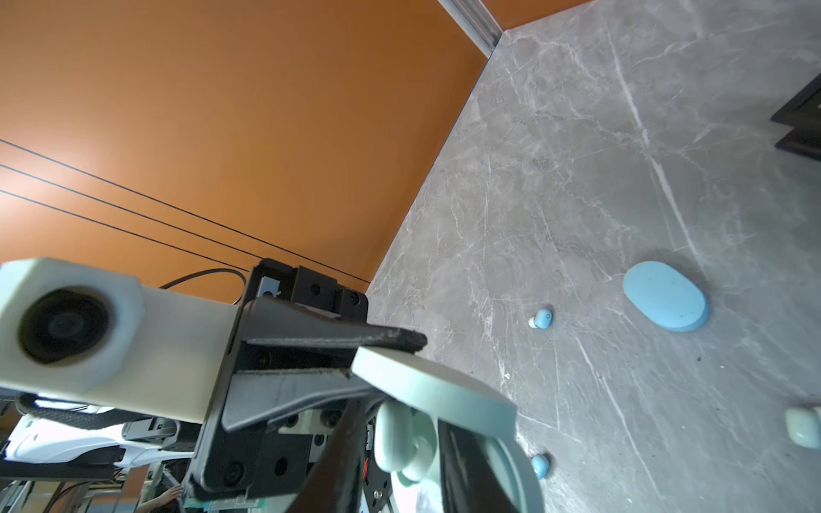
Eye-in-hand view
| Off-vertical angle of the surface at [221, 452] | 5 deg |
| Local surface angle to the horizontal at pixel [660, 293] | 3 deg |
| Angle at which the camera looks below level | 34 deg |
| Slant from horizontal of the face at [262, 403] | 27 deg |
